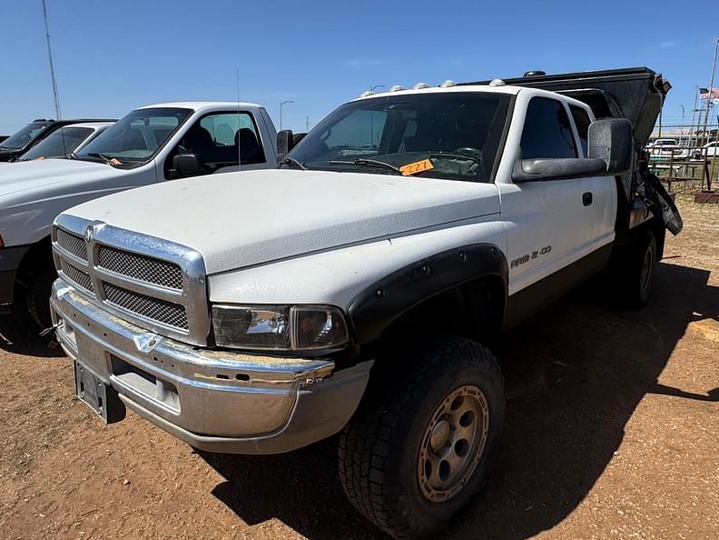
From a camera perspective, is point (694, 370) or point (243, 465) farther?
point (694, 370)

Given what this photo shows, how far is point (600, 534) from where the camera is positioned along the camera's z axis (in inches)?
90.9

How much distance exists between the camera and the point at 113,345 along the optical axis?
2196mm

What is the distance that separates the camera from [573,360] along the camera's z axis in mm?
4040

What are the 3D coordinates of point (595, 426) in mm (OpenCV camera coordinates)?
(1445, 955, 3136)

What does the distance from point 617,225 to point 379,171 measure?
2551mm

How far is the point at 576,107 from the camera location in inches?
151

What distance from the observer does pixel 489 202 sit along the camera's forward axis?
256 centimetres

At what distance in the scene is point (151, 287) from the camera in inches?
78.8

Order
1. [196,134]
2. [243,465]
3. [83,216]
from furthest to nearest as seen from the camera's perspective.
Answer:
[196,134] → [243,465] → [83,216]

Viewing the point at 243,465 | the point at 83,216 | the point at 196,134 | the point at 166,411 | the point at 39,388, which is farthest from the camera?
the point at 196,134

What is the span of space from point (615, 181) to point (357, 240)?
9.85 ft

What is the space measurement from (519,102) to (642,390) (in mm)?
2204

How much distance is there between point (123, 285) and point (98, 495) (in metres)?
1.27

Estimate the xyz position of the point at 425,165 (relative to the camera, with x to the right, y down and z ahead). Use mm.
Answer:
(360, -571, 2803)

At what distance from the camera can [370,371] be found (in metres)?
2.06

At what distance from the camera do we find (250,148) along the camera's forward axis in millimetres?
5570

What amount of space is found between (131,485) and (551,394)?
2.59 m

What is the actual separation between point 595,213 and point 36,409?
402 centimetres

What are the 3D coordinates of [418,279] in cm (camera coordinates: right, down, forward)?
(23, 3, 204)

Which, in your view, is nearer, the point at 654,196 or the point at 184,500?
the point at 184,500

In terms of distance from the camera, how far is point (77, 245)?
2505 mm

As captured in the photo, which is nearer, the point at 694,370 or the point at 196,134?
the point at 694,370
